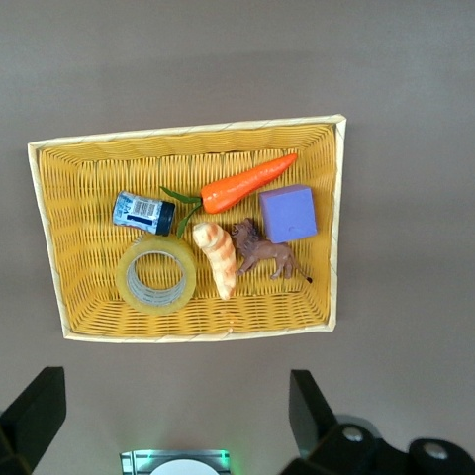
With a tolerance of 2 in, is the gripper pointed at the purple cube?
No
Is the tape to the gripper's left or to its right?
Left
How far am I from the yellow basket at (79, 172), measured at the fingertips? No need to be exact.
17 in
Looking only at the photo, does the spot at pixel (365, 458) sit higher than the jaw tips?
No
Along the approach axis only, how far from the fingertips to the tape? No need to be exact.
15 in
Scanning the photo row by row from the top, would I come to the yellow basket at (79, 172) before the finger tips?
Yes
